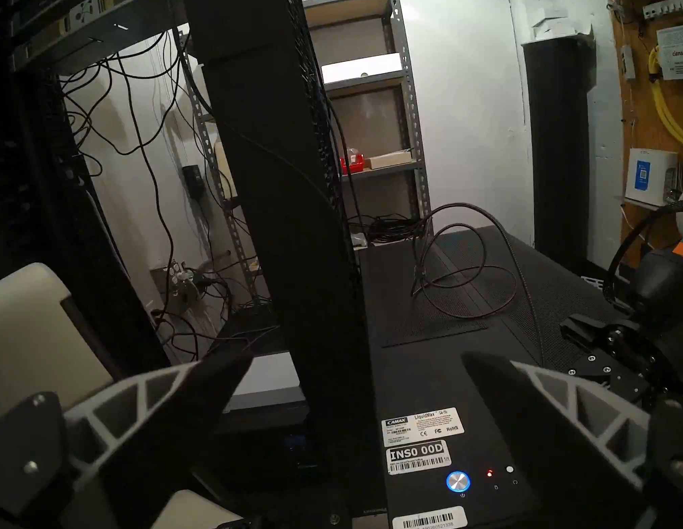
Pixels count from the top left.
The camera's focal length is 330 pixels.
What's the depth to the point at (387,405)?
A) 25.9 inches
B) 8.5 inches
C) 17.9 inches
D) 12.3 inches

D

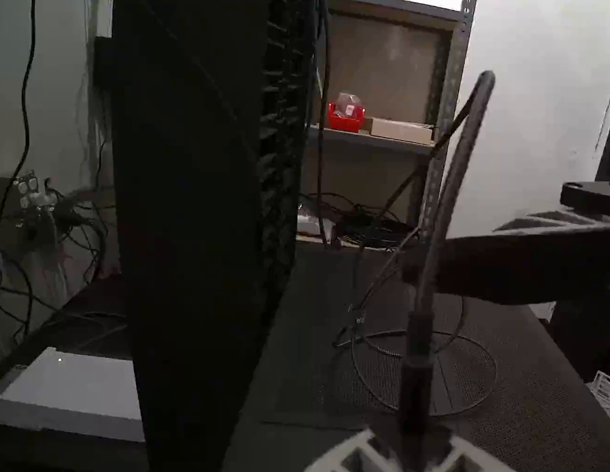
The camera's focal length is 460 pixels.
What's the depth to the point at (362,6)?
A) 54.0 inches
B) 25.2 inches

A

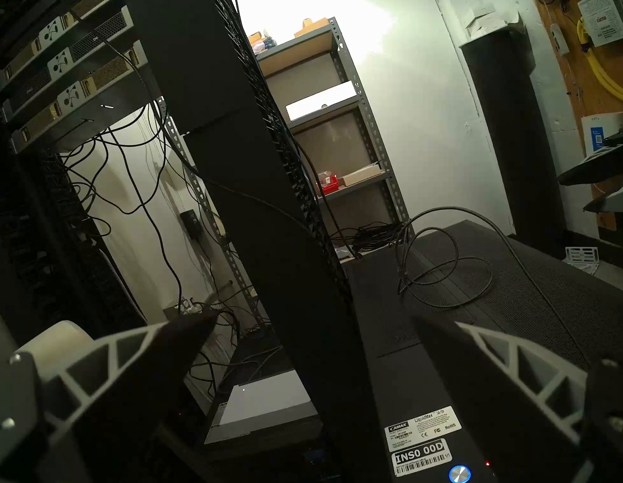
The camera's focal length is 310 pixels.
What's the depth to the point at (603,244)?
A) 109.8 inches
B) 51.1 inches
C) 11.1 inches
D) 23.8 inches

B

